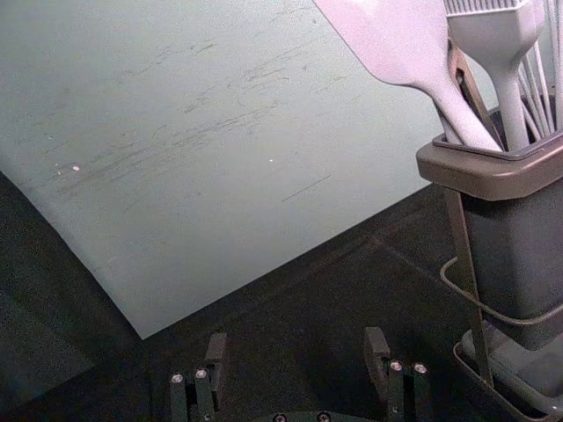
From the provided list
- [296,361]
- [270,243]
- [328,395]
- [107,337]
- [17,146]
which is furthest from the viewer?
[270,243]

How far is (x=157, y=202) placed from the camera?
2.158ft

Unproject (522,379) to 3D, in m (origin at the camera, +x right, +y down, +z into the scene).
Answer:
(0.199, 0.145, 0.286)

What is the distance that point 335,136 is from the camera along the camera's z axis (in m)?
0.735

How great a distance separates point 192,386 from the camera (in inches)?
5.84

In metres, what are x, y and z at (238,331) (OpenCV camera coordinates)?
(-0.051, 0.147, 0.404)

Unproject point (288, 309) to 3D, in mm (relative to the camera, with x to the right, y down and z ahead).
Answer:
(6, 124, 412)

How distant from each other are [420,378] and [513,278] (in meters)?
0.114

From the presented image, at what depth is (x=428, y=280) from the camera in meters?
0.394

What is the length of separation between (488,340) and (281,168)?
0.503 meters

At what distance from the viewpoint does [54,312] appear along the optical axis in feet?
1.907

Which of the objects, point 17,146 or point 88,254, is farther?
point 88,254

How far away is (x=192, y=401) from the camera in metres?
0.148

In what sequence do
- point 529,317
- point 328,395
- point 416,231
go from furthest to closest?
point 416,231, point 328,395, point 529,317

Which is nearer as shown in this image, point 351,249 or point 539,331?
point 539,331

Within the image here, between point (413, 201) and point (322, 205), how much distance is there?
272 millimetres

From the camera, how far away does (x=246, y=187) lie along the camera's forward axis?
2.318ft

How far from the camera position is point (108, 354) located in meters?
0.639

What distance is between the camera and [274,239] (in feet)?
2.510

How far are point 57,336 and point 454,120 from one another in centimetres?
67.7

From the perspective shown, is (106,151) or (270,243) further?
(270,243)

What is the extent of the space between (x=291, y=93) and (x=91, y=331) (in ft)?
1.894

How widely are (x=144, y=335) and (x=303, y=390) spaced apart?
530 millimetres
